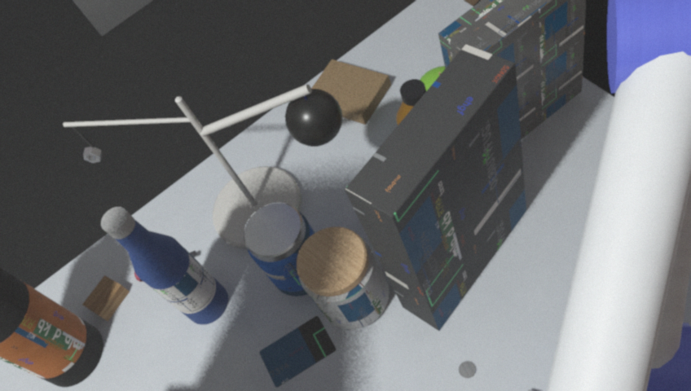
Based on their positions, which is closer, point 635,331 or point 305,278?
point 635,331

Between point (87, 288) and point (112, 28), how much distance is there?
1530mm

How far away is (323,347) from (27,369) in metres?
0.363

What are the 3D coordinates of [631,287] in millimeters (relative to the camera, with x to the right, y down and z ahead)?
(164, 53, 386)

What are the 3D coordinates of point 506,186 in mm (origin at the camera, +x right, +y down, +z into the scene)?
(179, -10, 748)

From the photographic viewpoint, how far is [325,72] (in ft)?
3.370

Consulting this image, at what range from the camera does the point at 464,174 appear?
25.34 inches

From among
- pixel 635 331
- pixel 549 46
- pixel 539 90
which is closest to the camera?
pixel 635 331

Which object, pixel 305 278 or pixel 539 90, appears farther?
pixel 539 90

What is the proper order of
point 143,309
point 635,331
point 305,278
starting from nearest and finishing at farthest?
1. point 635,331
2. point 305,278
3. point 143,309

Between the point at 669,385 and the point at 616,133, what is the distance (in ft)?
0.923

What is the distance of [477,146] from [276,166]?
416mm

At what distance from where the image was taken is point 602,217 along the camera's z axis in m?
0.404

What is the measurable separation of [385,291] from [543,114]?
0.319 meters

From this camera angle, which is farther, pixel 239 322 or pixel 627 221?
pixel 239 322

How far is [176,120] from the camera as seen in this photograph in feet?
2.566

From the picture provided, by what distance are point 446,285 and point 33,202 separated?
1565mm

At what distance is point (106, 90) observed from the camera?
210.7 centimetres

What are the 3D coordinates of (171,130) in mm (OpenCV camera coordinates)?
(-502, -187, 1940)

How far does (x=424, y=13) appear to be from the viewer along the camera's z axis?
1071 mm

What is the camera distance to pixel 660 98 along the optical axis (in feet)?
1.314

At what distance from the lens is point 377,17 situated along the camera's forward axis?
196.2 cm

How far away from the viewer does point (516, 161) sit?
0.736 m
